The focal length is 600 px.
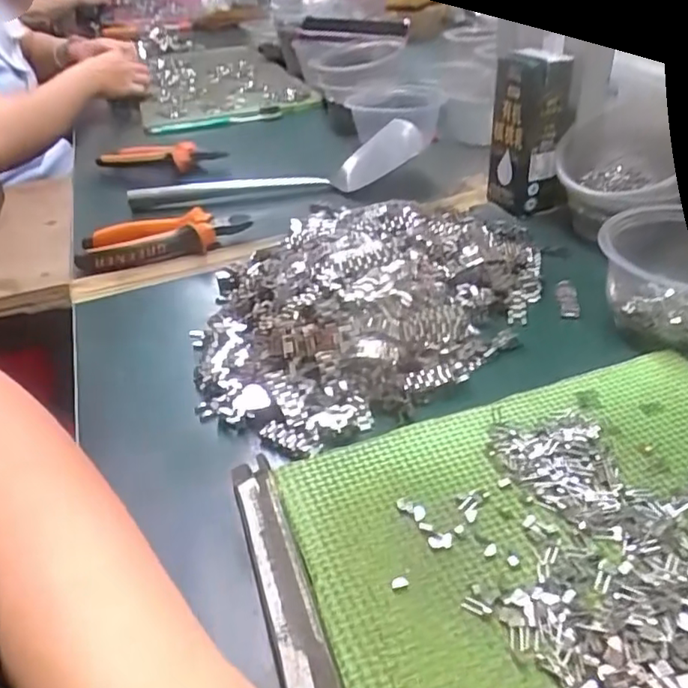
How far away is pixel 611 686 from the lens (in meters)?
0.215

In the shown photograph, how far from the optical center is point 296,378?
0.355 metres

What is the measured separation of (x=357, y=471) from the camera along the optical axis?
0.309m

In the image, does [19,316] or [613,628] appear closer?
[613,628]

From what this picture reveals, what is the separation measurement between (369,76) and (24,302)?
1.681ft

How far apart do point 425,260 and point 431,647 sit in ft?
0.898

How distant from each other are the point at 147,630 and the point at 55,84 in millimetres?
1056

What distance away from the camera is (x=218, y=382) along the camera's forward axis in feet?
1.215

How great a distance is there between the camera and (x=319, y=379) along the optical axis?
0.355 metres

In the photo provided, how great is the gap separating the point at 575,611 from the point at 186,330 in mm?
300

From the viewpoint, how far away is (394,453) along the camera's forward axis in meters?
0.319

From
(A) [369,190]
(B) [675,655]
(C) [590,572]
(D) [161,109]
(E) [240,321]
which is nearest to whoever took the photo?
(B) [675,655]

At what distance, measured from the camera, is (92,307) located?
0.492m

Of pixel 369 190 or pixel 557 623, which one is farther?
pixel 369 190

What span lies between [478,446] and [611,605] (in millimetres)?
99

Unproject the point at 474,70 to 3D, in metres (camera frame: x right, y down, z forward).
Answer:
(0.213, -0.445, 0.978)

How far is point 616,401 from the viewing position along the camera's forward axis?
342 mm

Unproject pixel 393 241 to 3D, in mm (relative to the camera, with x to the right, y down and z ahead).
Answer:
(37, -76, 447)

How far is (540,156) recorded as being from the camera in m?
0.530

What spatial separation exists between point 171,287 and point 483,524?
0.334 m

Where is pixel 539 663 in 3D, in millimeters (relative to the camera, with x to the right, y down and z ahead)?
(74, 121, 227)

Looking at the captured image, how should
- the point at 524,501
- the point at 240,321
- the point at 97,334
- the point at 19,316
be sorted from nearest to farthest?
the point at 524,501, the point at 240,321, the point at 97,334, the point at 19,316
